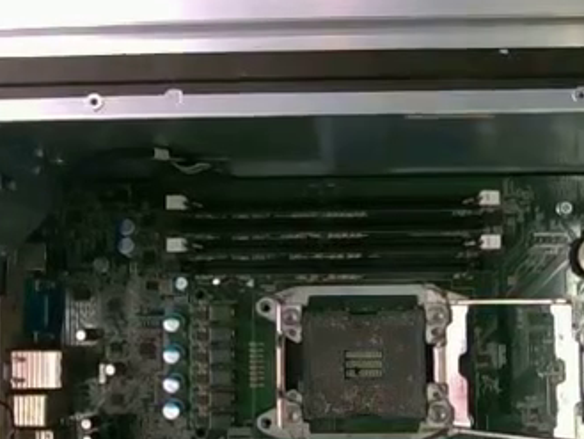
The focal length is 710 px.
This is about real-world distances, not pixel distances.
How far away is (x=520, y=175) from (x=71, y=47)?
0.240 metres

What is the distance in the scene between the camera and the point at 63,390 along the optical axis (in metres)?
0.329

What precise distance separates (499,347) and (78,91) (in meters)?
0.228

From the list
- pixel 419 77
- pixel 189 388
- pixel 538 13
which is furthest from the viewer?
pixel 538 13

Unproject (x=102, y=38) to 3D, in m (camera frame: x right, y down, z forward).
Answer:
(-0.099, -0.095, 0.377)

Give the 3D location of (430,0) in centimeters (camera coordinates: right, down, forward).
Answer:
(7.3, -11.4, 37.0)

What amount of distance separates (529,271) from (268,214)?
0.130 metres

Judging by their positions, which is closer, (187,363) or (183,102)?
(183,102)

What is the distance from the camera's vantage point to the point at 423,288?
1.104ft

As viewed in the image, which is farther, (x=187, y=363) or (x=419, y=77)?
(x=187, y=363)

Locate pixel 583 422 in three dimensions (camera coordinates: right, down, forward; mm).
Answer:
(139, 96, 325)

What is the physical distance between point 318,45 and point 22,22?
0.516 feet

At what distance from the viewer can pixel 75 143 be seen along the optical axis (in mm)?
283

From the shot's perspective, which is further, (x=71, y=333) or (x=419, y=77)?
(x=71, y=333)

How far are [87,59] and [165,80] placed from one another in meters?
0.023

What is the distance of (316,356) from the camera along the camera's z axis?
336 millimetres

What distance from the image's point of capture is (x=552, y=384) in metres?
0.330

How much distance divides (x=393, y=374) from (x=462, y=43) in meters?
0.172

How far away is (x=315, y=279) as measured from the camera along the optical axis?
13.46 inches

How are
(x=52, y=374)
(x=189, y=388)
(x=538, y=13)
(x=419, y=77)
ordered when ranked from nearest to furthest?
(x=419, y=77), (x=52, y=374), (x=189, y=388), (x=538, y=13)

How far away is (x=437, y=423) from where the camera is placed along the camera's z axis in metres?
0.324

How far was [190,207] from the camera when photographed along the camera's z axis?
1.131ft

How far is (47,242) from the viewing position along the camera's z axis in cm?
33.4
